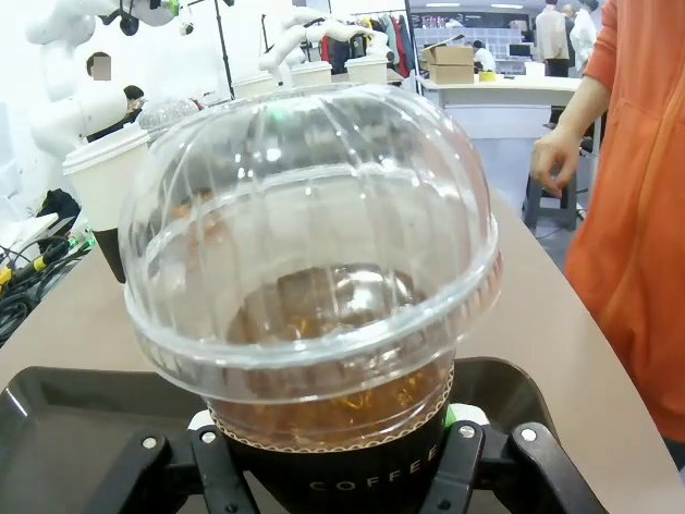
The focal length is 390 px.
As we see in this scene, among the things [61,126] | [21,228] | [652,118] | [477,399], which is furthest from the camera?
[21,228]

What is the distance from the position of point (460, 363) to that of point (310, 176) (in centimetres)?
16.9

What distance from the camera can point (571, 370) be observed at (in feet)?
0.73

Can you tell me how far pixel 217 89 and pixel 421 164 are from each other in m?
2.83

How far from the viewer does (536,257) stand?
0.35m

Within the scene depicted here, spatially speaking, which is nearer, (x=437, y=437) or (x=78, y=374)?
(x=437, y=437)

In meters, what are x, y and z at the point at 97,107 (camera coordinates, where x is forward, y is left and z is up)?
(0.732, 0.554, 0.342)

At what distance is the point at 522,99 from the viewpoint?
66.50 inches

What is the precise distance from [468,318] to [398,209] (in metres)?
0.03

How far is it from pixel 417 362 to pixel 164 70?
2891mm

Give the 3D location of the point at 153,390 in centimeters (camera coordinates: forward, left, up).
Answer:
(23.1, 12.5, -8.7)

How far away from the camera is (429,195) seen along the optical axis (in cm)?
8.2

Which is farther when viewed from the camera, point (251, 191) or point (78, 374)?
point (78, 374)

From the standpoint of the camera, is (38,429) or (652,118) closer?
(38,429)

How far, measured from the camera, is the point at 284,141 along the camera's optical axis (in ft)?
0.26

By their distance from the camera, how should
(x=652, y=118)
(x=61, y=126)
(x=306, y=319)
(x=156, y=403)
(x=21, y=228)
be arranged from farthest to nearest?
(x=21, y=228)
(x=61, y=126)
(x=652, y=118)
(x=156, y=403)
(x=306, y=319)

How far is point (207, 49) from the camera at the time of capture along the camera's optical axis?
236.6 cm

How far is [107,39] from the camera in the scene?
2.42 meters

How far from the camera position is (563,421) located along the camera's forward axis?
19.2 centimetres

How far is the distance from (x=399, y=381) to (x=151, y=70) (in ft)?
9.60

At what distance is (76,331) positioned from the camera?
0.34m

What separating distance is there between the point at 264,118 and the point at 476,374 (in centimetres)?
18.4

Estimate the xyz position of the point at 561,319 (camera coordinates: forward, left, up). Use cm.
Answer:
(26.8, -16.7, -4.7)
